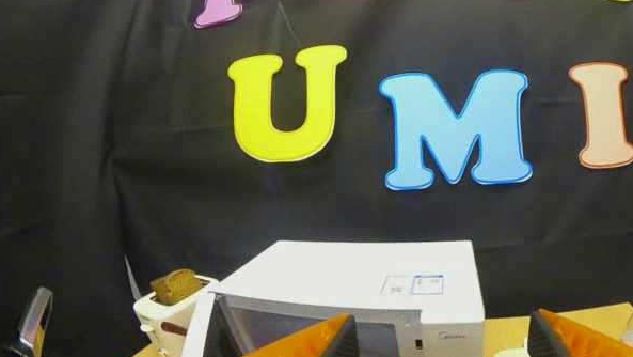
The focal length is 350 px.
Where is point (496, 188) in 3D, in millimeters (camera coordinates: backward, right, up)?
(-774, 445, -30)

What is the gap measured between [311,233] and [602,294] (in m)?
0.860

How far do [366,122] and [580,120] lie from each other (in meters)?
0.572

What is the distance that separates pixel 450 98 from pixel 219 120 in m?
0.624

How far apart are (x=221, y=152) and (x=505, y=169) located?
750 millimetres

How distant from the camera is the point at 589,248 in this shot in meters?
0.695

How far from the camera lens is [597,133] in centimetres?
68.1

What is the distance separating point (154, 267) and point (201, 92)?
0.567m

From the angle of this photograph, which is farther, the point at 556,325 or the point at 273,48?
the point at 273,48

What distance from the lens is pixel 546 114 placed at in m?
0.724

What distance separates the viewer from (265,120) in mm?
918

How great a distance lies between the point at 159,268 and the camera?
91.2 centimetres

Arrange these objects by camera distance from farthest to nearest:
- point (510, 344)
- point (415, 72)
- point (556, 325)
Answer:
point (415, 72) → point (510, 344) → point (556, 325)

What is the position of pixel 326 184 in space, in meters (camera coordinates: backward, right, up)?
(-0.891, 0.024, -0.017)

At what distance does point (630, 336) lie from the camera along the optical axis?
33.0 cm

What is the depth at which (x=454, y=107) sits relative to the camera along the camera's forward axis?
79.2 centimetres

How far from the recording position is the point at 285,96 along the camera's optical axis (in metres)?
0.910

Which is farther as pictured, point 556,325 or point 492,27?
point 492,27

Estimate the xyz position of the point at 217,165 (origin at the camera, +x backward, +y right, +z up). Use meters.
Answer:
(-0.931, -0.279, 0.039)

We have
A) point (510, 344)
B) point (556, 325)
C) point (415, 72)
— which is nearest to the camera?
point (556, 325)

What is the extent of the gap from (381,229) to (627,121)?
77.5 centimetres

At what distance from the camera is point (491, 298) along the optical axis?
0.792 metres
